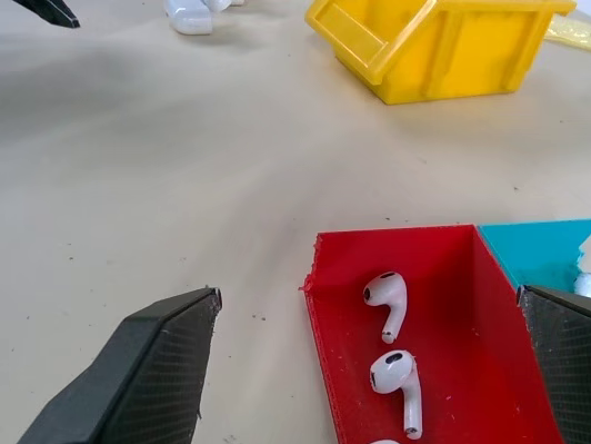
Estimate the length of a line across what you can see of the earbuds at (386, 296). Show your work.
Actual size ≈ 2.5 cm
Endpoints: (377, 276), (401, 326)
Size in pixels = √((401 − 377)² + (326 − 276)²) = 55 px
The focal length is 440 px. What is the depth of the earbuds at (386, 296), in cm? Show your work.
Depth = focal length × actual size ÷ size in pixels = 440 × 2.5 ÷ 55 = 20.0 cm
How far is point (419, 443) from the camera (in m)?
0.17
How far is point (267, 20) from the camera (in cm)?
45.7
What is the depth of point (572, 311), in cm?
8.0
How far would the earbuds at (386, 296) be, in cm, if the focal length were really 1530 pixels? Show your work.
Depth = focal length × actual size ÷ size in pixels = 1530 × 2.5 ÷ 55 = 69.5 cm
